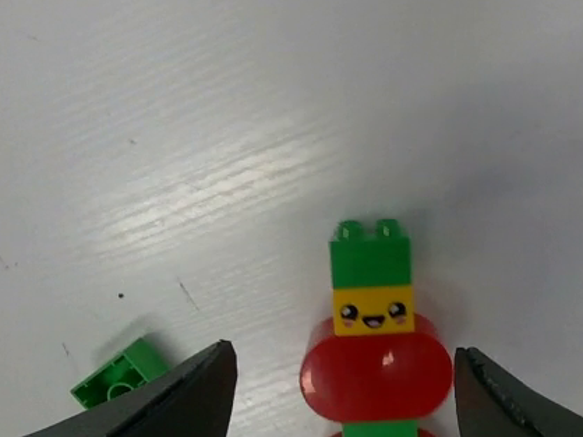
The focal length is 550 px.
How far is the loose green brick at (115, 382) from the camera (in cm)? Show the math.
Real size ≈ 3.8 cm
Endpoints: (83, 407), (157, 351)
Apparent size = √((157 - 83)² + (407 - 351)²) = 93 px
Distance from the camera = focal length × real size / apparent size = 550 × 3.8 / 93 = 22.5 cm
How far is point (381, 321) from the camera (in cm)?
21.7
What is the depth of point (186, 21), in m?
0.220
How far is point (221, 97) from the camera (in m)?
0.226
